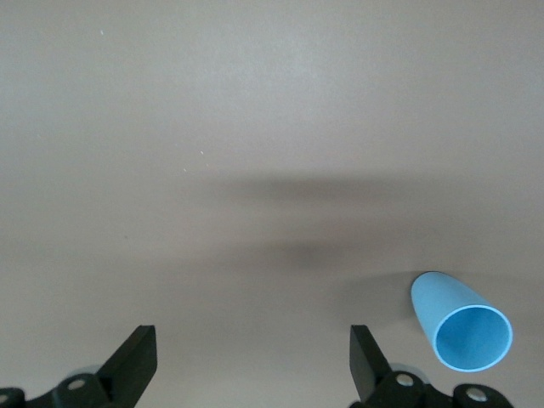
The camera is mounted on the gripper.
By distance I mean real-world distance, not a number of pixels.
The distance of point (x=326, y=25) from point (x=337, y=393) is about 0.491 m.
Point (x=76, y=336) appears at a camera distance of 0.476 m.
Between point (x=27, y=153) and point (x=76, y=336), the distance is 0.265 m.
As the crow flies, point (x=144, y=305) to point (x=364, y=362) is 0.406 m.
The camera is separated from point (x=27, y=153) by 0.408 m.
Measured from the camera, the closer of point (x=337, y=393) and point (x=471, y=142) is point (x=471, y=142).
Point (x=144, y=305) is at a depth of 0.458 m.
